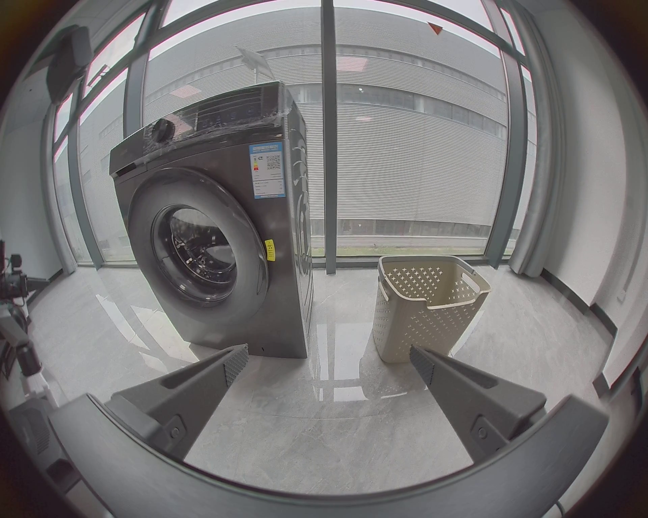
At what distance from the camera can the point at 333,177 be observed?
3.016 ft

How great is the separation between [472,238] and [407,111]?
1.150 meters

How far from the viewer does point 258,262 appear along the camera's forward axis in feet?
1.381

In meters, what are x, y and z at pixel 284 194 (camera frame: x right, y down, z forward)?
(-0.085, -0.131, 0.342)

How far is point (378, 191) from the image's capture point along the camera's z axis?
1.067m

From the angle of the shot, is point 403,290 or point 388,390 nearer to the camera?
point 388,390

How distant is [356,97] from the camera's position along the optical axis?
77.7cm

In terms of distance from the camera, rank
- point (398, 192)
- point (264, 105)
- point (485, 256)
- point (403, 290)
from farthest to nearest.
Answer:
point (485, 256) → point (398, 192) → point (403, 290) → point (264, 105)

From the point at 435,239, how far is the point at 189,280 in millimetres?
1542

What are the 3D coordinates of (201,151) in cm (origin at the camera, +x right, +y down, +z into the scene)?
(-26.3, -22.7, 28.7)

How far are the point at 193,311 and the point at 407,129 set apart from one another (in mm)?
1424

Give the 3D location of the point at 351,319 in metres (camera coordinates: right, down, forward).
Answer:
(0.126, 0.299, 0.824)

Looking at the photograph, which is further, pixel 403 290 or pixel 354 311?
pixel 354 311

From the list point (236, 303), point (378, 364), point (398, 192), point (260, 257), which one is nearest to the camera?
point (260, 257)

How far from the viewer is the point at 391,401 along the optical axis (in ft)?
1.538

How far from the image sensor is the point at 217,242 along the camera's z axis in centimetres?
44.0

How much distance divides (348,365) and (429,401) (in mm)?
327

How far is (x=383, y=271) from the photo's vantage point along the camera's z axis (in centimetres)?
55.6

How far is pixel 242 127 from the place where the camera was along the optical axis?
0.268 metres

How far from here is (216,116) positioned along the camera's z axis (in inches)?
9.98

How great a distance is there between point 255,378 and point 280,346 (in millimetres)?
166

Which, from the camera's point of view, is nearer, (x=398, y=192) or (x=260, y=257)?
(x=260, y=257)

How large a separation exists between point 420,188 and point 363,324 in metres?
0.951
